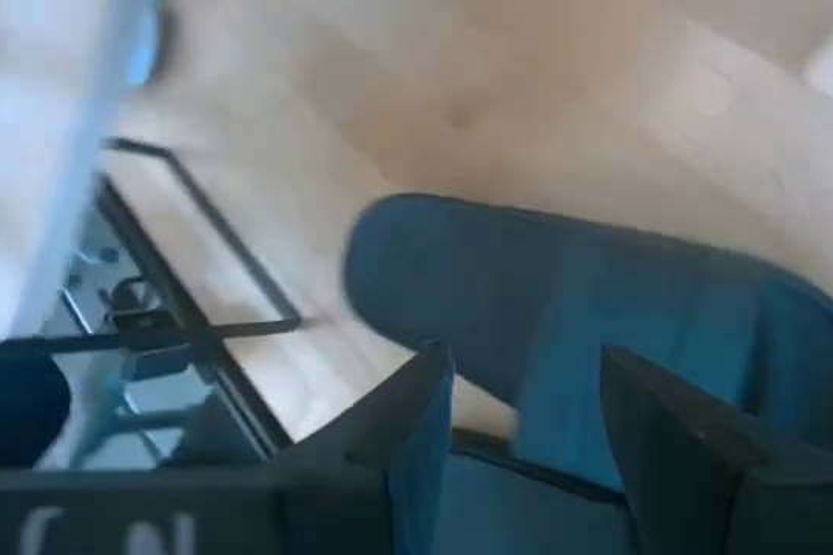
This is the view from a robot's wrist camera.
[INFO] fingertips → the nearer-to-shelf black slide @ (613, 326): 85 mm
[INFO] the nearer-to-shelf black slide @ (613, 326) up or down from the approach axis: down
